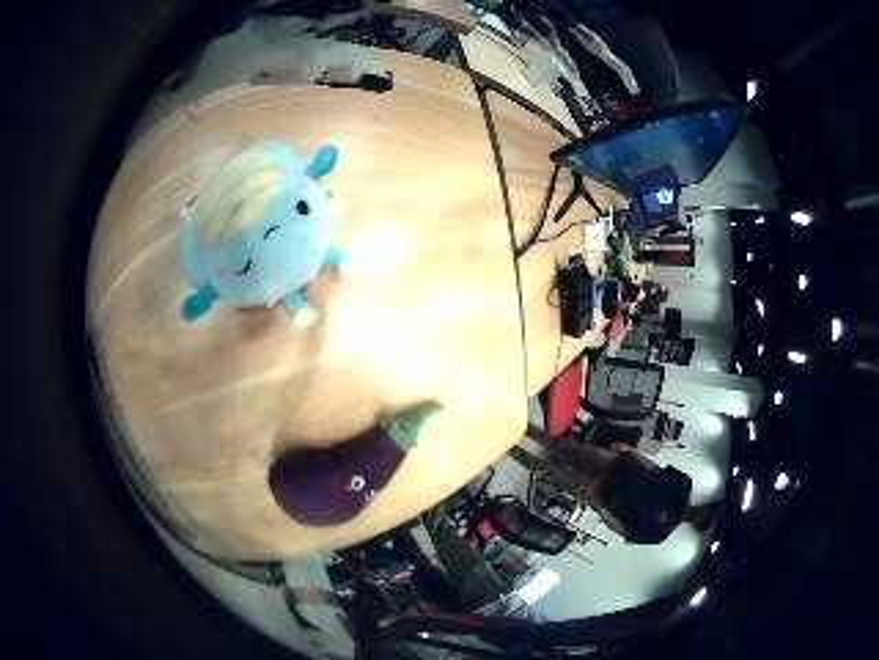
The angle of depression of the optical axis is 58 deg.
